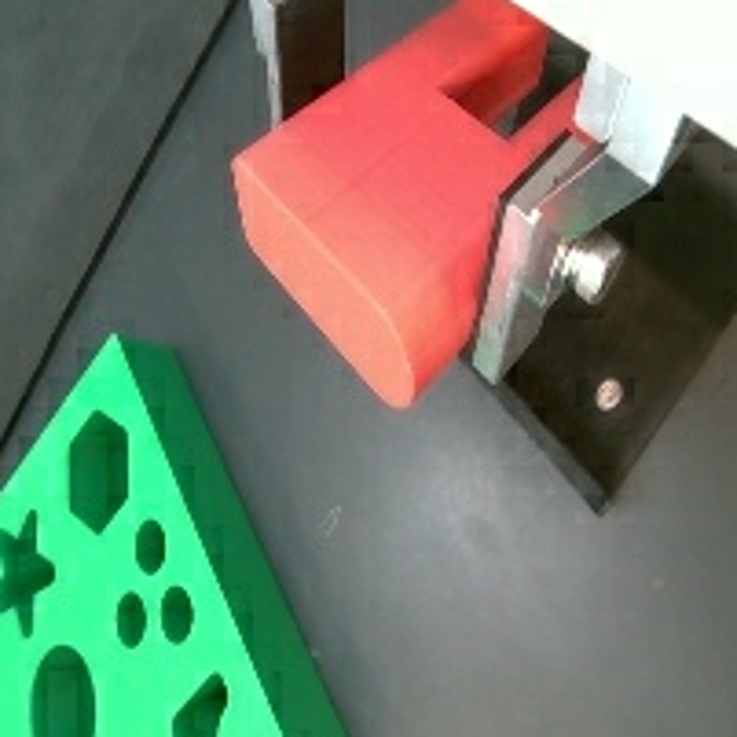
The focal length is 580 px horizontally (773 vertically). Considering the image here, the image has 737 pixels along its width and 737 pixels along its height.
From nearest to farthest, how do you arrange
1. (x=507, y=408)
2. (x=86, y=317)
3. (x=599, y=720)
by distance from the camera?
(x=507, y=408), (x=599, y=720), (x=86, y=317)

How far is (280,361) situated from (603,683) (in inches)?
8.31

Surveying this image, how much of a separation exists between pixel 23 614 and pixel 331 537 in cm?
19.6

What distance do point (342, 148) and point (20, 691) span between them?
33.3cm

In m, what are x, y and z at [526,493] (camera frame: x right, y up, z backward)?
(0.077, -0.046, -0.284)

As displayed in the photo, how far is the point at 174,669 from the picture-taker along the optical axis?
0.29m

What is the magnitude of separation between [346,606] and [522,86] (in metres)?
0.22

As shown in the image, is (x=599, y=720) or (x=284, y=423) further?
(x=284, y=423)

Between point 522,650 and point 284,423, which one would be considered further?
point 284,423

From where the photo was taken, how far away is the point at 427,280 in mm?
126

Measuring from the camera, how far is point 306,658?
31.4cm

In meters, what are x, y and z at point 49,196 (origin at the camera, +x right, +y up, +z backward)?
(-0.220, 0.089, -0.387)

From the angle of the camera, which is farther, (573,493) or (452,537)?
(452,537)

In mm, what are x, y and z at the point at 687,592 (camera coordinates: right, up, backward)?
(139, -73, -253)

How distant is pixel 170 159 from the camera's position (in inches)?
15.59

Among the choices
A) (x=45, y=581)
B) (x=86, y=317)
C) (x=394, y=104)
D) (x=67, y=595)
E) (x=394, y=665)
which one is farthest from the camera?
(x=86, y=317)

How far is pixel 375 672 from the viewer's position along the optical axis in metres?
0.30

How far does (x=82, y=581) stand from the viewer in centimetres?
32.5

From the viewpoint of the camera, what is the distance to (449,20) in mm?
176

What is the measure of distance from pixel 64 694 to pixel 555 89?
37.8 centimetres

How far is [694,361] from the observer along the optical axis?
0.25 metres

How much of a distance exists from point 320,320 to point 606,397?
171mm

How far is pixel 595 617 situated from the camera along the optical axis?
266 millimetres
